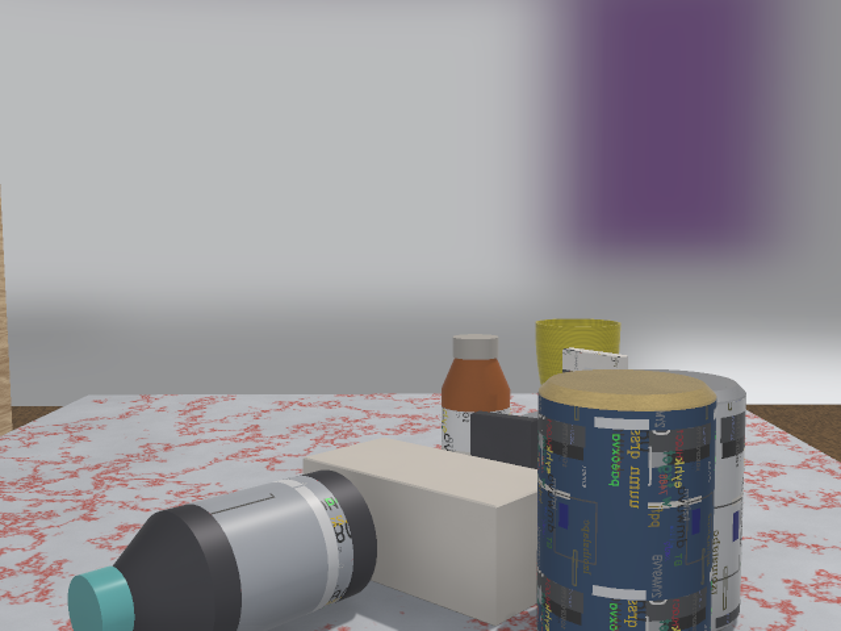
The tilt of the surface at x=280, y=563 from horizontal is 75 deg.
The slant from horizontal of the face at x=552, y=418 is 90 deg.
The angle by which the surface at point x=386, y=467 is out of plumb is 90 deg.
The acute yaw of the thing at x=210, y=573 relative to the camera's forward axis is 44 deg.
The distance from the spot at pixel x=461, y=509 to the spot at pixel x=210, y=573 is 118 mm.
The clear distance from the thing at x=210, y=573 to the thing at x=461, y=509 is 22 mm.
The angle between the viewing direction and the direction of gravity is 85 deg.
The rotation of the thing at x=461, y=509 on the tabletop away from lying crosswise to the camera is 42 deg.
